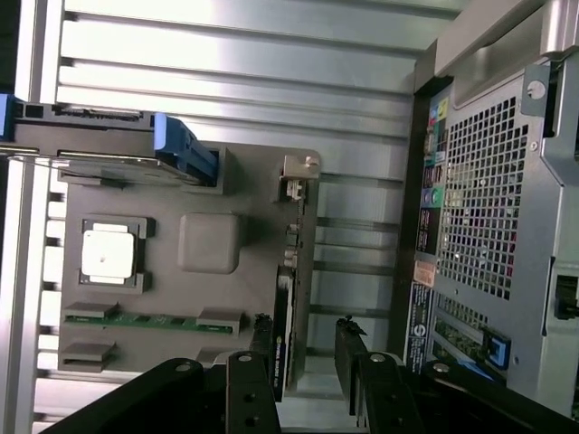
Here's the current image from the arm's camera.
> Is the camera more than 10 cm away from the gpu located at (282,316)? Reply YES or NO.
YES.
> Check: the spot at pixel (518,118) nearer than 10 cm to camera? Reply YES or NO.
NO.
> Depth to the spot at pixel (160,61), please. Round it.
Its depth is about 31 cm.
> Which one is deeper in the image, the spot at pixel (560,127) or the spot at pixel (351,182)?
I think the spot at pixel (351,182).
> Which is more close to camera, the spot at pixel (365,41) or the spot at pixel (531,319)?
the spot at pixel (531,319)
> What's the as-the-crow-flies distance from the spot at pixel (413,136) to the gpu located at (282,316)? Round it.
That's roughly 19 cm.
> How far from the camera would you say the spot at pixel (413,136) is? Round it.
30 cm, roughly.
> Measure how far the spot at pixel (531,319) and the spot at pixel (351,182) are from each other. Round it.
Straight line: 19 cm.
